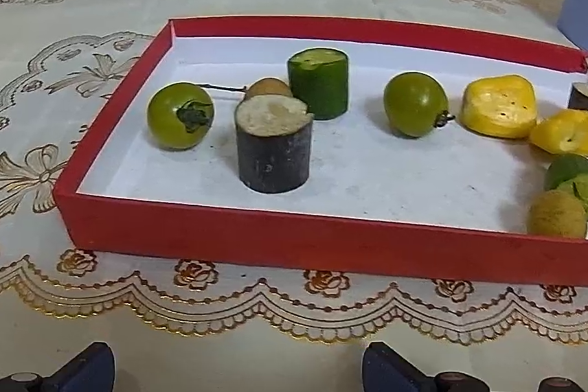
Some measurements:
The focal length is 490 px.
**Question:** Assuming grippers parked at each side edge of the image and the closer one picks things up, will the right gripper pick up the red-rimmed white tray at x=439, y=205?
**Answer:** Yes

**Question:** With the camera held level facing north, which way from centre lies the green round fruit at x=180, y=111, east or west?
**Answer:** West

